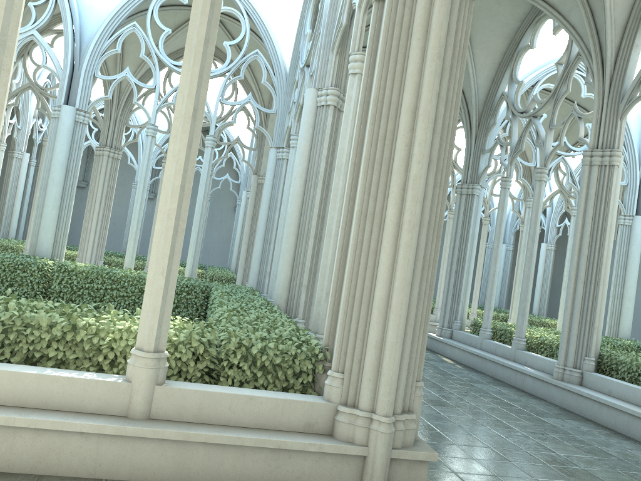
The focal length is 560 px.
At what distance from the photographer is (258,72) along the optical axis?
53.1 feet

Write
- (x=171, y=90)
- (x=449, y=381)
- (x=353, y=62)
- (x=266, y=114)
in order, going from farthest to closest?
(x=266, y=114)
(x=171, y=90)
(x=449, y=381)
(x=353, y=62)

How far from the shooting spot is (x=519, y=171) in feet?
45.1

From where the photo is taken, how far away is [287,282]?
7.81m

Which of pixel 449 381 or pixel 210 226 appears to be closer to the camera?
pixel 449 381

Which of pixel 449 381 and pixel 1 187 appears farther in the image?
pixel 1 187

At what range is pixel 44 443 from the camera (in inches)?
137

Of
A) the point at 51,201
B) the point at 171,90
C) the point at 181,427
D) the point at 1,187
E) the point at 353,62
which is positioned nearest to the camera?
the point at 181,427

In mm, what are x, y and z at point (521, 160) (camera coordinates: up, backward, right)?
(1973, -13725, 4960)

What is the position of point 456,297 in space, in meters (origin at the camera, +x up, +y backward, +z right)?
(-1.34, -13.16, 3.21)

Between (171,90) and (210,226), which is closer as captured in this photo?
(171,90)

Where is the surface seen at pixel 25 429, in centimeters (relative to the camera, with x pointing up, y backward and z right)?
(-118, -347, -184)

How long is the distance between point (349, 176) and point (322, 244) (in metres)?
3.40

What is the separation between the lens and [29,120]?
20.2 metres

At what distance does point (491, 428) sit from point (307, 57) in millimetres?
7013

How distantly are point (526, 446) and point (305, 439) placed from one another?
10.5ft

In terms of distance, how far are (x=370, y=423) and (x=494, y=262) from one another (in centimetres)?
858

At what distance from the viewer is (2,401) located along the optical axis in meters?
3.58

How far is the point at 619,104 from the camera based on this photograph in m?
8.84

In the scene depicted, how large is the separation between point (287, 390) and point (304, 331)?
1.01 metres

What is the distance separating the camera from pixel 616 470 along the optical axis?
18.0ft

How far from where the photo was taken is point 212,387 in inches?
156

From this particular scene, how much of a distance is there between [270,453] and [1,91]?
118 inches
